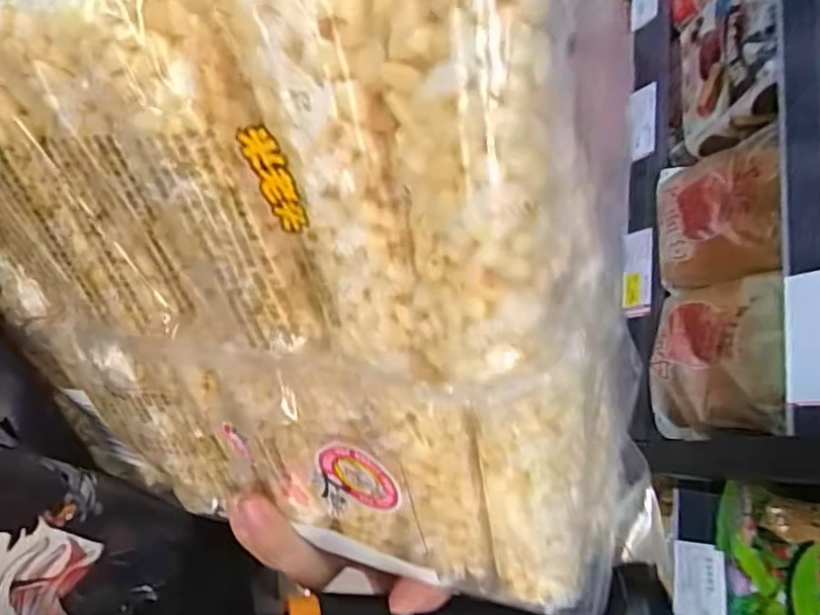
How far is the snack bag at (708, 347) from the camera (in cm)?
61.5
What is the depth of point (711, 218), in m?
0.627
